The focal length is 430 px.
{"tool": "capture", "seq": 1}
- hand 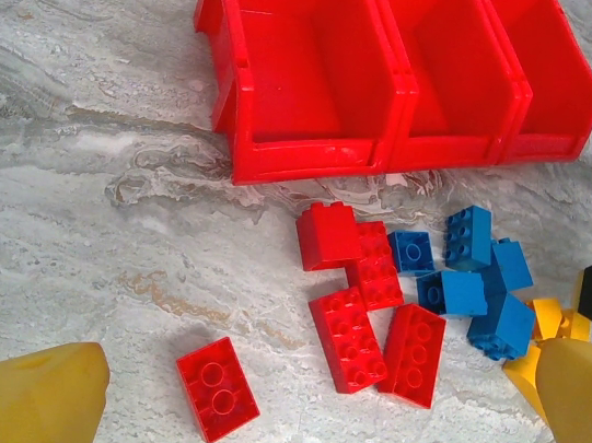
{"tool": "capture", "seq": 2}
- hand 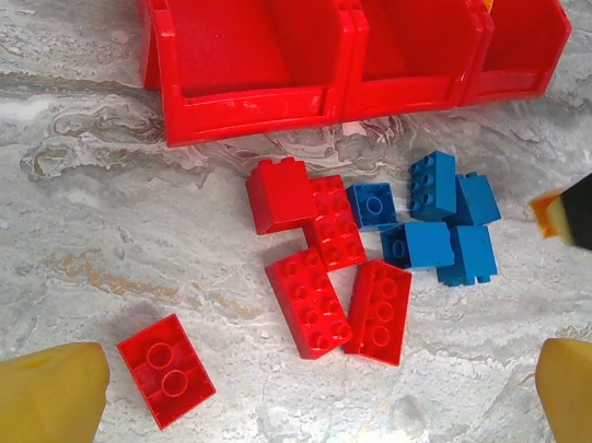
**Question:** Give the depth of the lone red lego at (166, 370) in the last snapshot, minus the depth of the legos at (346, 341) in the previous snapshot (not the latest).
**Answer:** -6.0 cm

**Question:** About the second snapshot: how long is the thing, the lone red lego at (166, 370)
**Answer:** 4.7 cm

